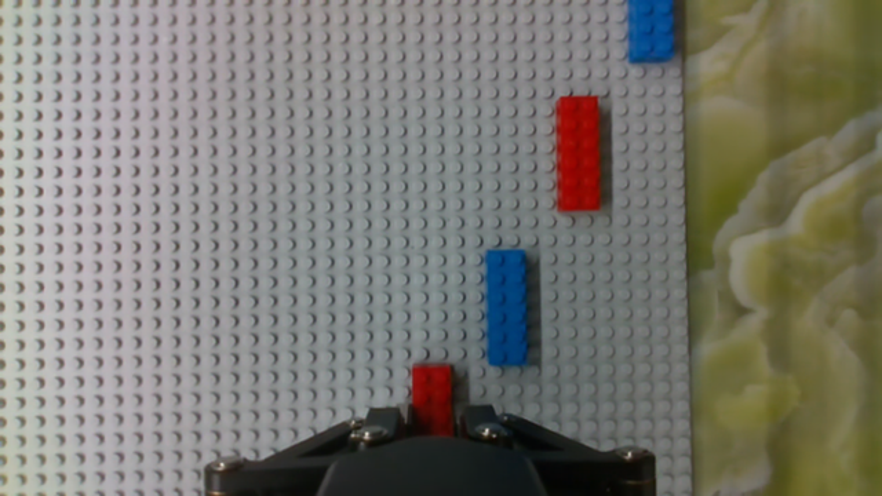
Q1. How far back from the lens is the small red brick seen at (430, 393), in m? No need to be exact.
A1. 0.25

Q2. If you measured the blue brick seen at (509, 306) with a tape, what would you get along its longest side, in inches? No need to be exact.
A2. 2

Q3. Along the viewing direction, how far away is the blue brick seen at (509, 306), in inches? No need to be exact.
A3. 10

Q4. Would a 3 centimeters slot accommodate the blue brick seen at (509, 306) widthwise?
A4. yes

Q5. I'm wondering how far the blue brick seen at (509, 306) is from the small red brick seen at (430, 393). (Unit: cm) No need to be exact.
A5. 5

